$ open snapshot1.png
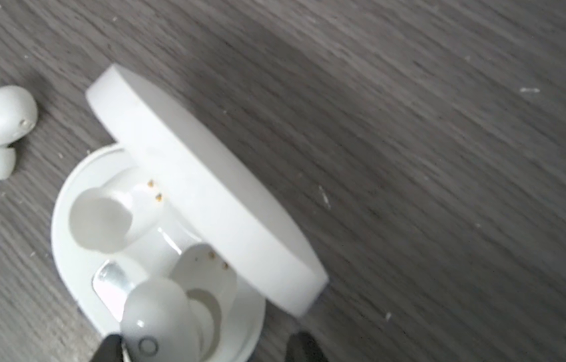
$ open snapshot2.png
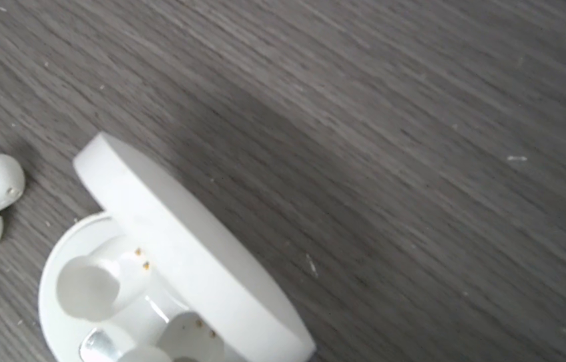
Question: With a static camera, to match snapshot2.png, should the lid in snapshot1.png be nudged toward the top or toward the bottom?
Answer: Toward the bottom.

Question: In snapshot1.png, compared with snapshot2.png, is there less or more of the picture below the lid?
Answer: More.

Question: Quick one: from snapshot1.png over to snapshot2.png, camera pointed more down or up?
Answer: Up.

